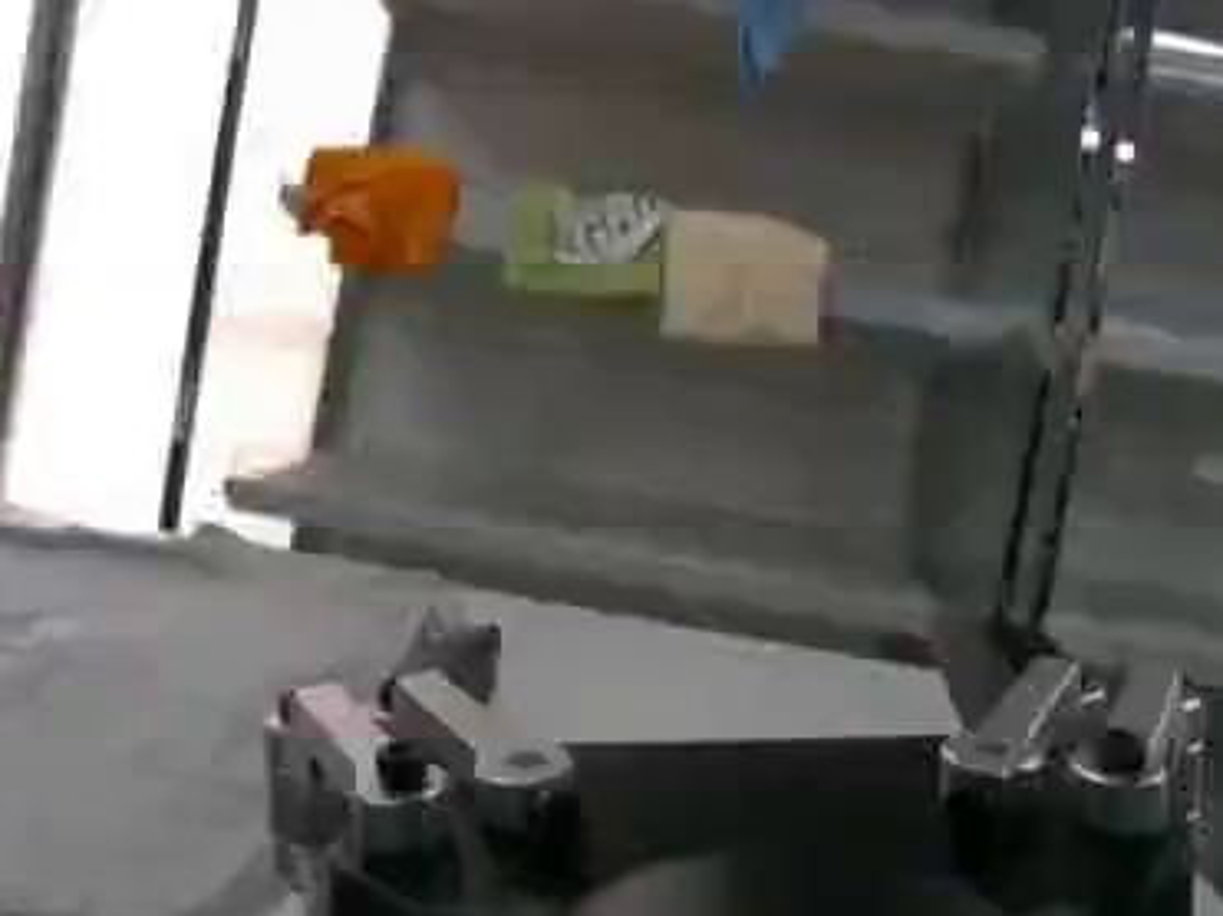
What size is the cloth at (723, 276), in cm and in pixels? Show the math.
True size ≈ 18.9 cm
Edges: (664, 272), (821, 285)
Apparent size = √((821 - 664)² + (285 - 272)²) = 158 px
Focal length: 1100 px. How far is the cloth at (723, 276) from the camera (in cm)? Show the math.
Depth = focal length · true size / apparent size = 1100 · 18.9 / 158 = 131.6 cm
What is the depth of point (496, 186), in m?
1.305
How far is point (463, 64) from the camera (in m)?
1.670
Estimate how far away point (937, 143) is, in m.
1.658
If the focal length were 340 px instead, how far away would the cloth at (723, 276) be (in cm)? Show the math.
Depth = focal length · true size / apparent size = 340 · 18.9 / 158 = 40.7 cm
